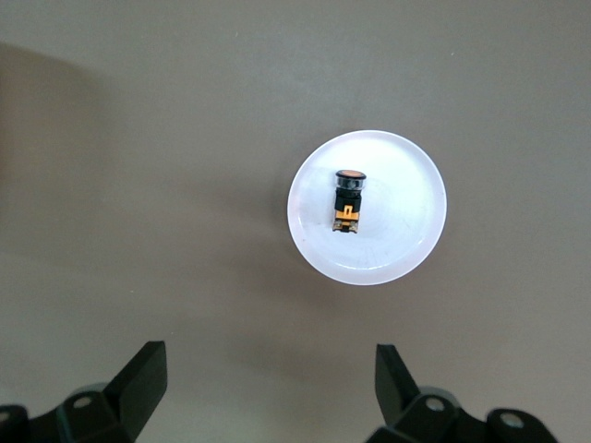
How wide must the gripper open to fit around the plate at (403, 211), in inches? approximately 7.3 inches
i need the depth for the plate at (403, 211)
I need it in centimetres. approximately 43.1 centimetres
